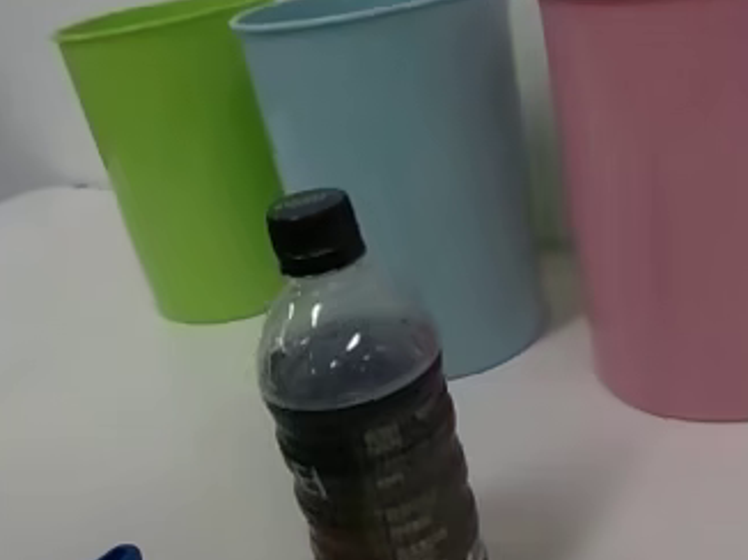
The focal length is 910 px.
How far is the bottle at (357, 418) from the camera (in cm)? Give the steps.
True size: about 6.4 cm
Edges: (281, 444), (446, 390)
Size in pixels = sqrt((446 - 281)^2 + (444 - 390)^2) = 174 px
Distance from the camera = focal length * true size / size in pixels = 910 * 6.4 / 174 = 33.5 cm
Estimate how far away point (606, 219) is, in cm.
44.9
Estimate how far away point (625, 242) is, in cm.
44.7
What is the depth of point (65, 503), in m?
0.502
